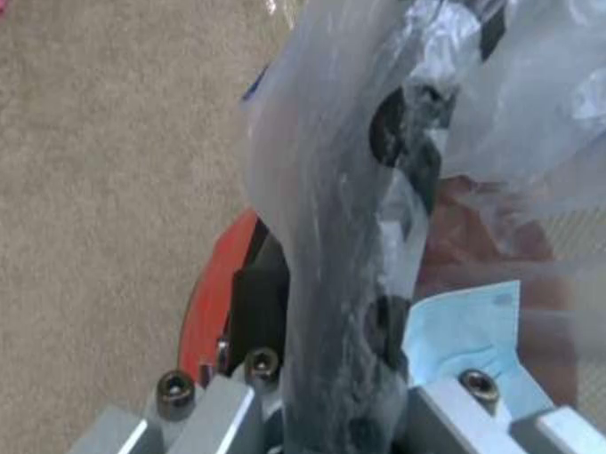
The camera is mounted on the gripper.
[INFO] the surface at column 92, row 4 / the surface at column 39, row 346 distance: 27.1 cm
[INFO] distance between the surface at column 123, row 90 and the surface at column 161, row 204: 10.1 cm
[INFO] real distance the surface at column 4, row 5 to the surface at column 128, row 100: 13.7 cm
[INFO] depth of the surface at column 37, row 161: 38.8 cm
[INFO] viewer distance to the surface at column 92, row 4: 44.4 cm
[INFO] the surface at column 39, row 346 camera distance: 35.6 cm
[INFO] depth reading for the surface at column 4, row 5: 40.5 cm
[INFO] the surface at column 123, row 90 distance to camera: 43.8 cm
